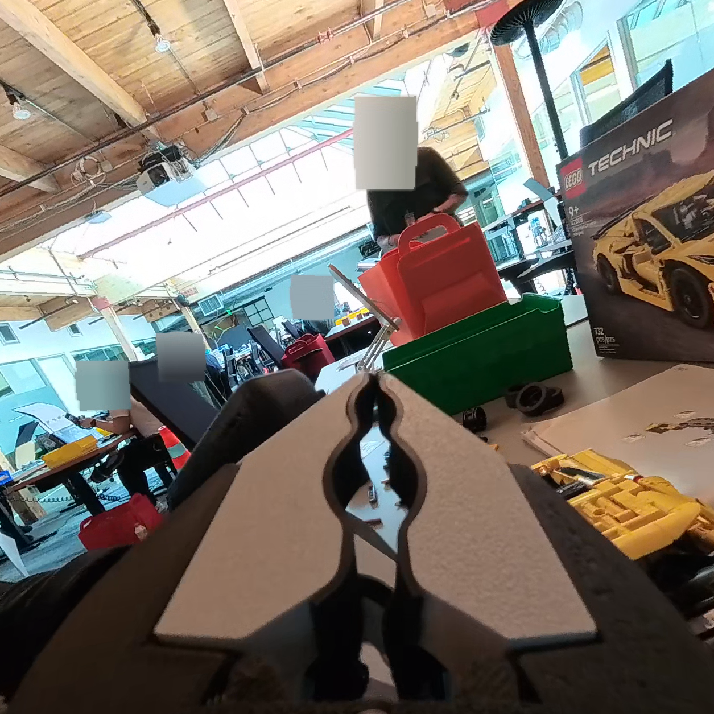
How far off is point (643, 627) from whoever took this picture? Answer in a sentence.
The scene depth at point (643, 627) is 0.2 feet.
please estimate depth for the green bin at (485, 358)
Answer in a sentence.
From the lens, the green bin at (485, 358) is about 2.1 feet away.
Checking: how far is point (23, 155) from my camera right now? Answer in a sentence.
Point (23, 155) is at a depth of 15.7 feet.
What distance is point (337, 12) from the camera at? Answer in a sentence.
From the viewpoint of this photo, point (337, 12) is 16.3 feet away.
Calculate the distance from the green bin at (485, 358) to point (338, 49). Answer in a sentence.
The green bin at (485, 358) and point (338, 49) sit about 17.6 feet from each other.
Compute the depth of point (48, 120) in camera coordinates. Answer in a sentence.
The z-distance from the camera to point (48, 120) is 14.9 feet.
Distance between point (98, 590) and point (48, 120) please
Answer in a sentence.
The 3D distance between point (98, 590) and point (48, 120) comes to 18.1 feet.
